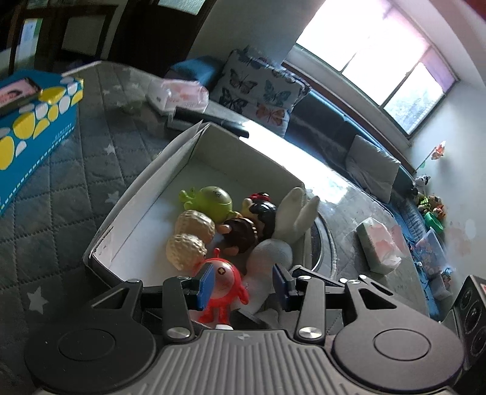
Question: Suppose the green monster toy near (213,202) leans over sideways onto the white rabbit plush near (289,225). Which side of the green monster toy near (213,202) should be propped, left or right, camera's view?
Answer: right

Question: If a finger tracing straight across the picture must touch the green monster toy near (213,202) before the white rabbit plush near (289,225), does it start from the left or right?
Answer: left

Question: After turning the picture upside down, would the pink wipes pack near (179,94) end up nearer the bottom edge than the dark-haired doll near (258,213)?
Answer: yes

